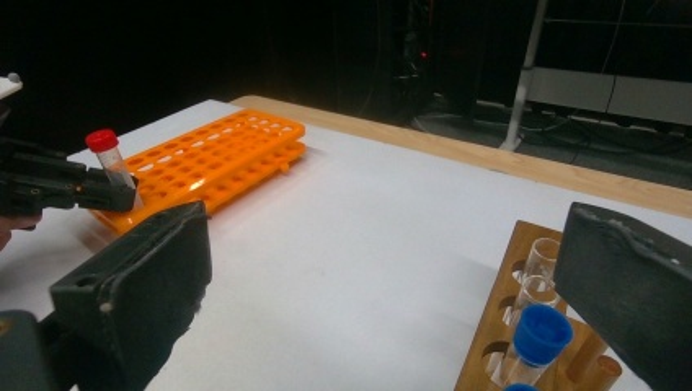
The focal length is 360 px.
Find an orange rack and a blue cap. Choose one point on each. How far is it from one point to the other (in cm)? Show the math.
Orange rack: at (208, 165), depth ~ 38.6 cm
Blue cap: at (544, 328), depth ~ 12.2 cm
Gap across the image ~ 23.2 cm
Depth gap = 38.6 - 12.2 = 26.4 cm
Straight-line distance = sqrt(gap across the image**2 + depth gap**2) = sqrt(23.2**2 + 26.4**2) = 35.1 cm
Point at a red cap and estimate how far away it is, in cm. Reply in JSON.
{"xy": [102, 139], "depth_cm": 28.0}
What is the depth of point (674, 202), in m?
0.392
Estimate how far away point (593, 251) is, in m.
0.076
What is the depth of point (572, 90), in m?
1.480
